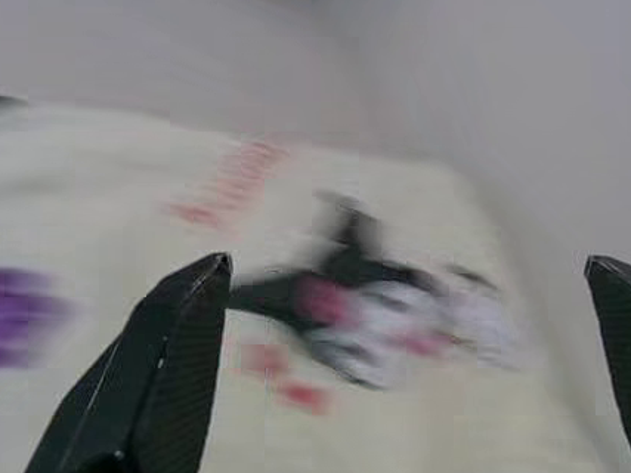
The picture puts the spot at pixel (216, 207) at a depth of 57 cm.
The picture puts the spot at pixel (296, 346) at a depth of 44 cm.
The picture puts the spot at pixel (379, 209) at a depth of 65 cm.
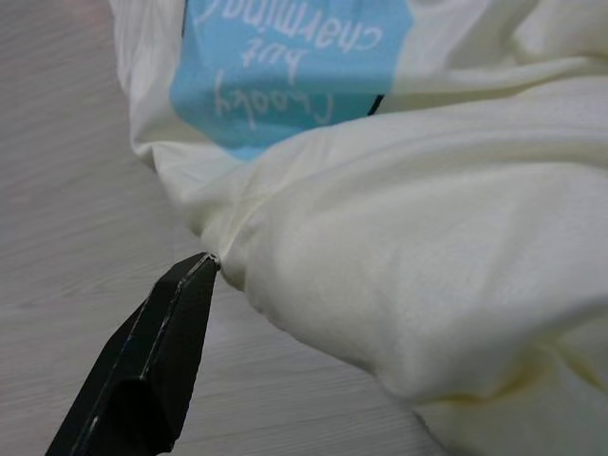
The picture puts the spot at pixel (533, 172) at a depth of 7 cm.
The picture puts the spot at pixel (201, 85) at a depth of 13 cm.
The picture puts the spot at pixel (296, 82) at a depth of 11 cm.
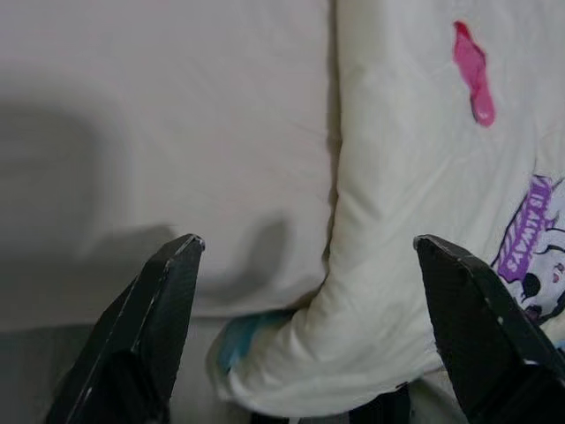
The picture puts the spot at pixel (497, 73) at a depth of 25 cm.
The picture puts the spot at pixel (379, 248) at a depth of 20 cm.
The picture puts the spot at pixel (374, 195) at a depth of 19 cm.
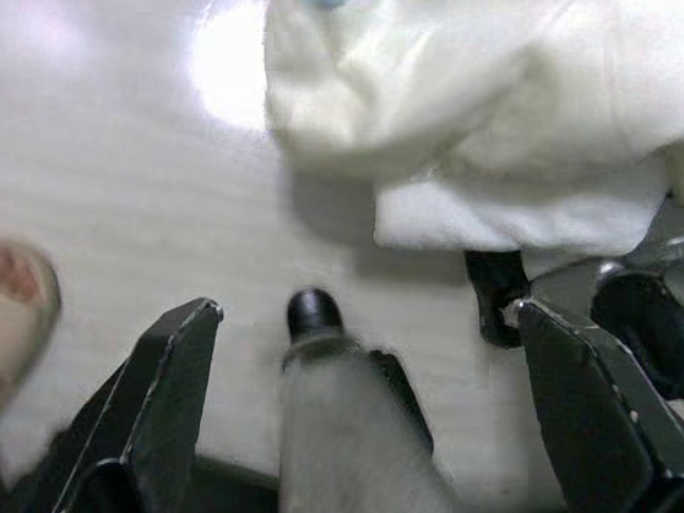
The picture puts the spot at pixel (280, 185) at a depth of 59 cm.
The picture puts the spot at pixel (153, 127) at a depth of 56 cm.
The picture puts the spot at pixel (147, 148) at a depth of 56 cm.
